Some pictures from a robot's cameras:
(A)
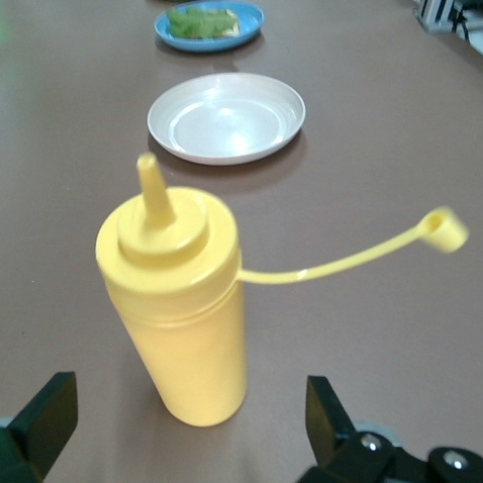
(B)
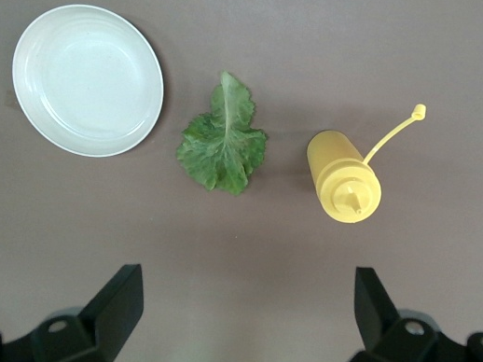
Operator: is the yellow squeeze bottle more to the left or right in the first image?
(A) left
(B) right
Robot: A
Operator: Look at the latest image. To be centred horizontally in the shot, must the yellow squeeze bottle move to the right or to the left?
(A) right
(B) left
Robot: B
